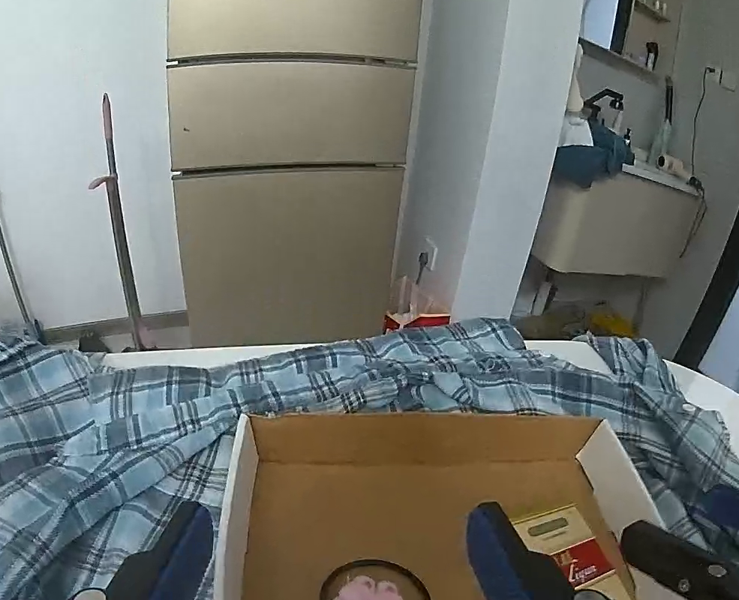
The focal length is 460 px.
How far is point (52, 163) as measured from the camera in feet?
3.881

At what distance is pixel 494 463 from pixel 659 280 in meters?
2.093

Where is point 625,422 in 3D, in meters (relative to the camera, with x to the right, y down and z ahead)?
(0.202, 0.086, 0.312)

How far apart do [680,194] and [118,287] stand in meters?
2.057

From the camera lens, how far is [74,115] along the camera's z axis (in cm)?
114.0

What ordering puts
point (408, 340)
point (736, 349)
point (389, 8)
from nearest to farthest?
point (408, 340) → point (389, 8) → point (736, 349)

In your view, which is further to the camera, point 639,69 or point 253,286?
point 639,69

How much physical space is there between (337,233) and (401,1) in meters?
0.574

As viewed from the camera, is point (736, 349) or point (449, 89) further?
point (736, 349)

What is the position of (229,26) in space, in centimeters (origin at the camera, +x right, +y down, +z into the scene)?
(-26.3, -56.5, 78.1)

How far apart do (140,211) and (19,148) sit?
49.4cm

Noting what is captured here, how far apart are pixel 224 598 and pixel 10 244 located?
5.379 ft

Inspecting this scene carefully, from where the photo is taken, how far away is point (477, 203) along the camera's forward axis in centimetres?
126.0

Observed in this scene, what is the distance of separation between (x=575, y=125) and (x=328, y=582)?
1388 mm

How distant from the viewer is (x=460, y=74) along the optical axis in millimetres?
1245

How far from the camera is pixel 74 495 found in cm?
19.8

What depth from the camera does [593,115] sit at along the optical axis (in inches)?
63.27

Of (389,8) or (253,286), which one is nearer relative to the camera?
(389,8)

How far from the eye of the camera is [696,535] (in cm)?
23.0

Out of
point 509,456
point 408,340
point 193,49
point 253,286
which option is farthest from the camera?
point 253,286

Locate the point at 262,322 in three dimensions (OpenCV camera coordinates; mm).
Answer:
(-270, 53, 1154)

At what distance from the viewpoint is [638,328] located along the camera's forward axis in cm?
204.5

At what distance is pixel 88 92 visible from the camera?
1.123 meters
